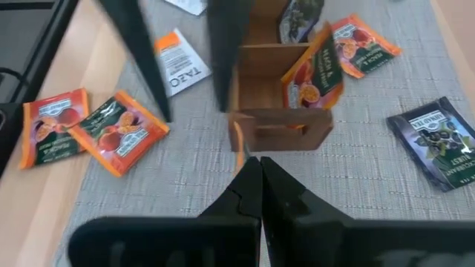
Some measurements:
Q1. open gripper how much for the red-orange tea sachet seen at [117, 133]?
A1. Probably around 6.4 centimetres.

